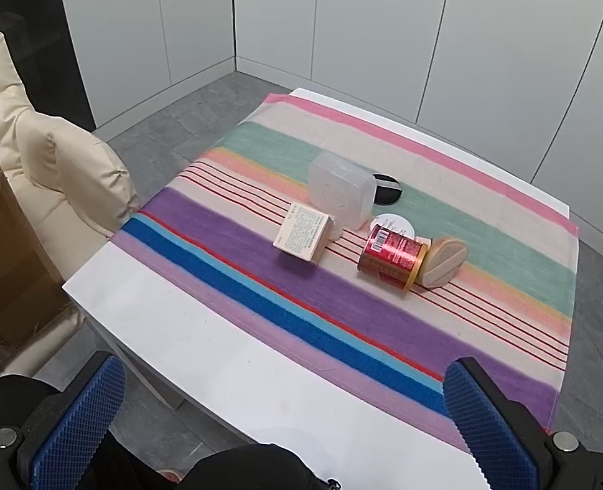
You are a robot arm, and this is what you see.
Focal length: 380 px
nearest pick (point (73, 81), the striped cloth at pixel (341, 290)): the striped cloth at pixel (341, 290)
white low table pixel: (230, 352)
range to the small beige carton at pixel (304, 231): 39.3 cm
